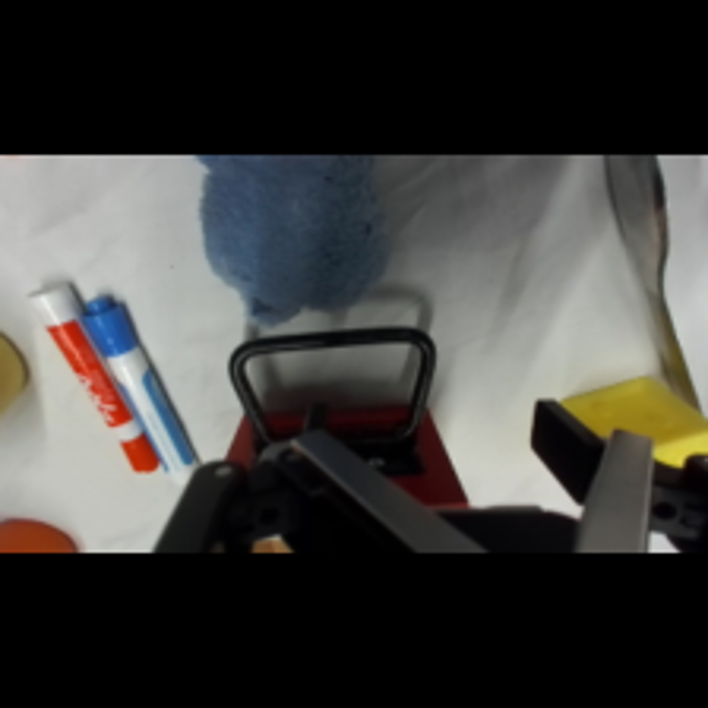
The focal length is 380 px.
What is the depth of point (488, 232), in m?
0.198
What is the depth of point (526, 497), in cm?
29.3
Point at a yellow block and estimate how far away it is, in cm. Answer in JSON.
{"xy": [643, 406], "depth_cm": 22.9}
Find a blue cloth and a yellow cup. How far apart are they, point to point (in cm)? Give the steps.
Blue cloth: pixel (292, 235), depth: about 14.4 cm
Yellow cup: pixel (14, 374), depth: about 21.2 cm
Difference in the image plane: about 17.4 cm
Depth difference = 21.2 - 14.4 = 6.8 cm
Distance = sqrt(difference in the image plane^2 + depth difference^2) = sqrt(17.4^2 + 6.8^2) = 18.7 cm
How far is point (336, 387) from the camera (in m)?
0.237
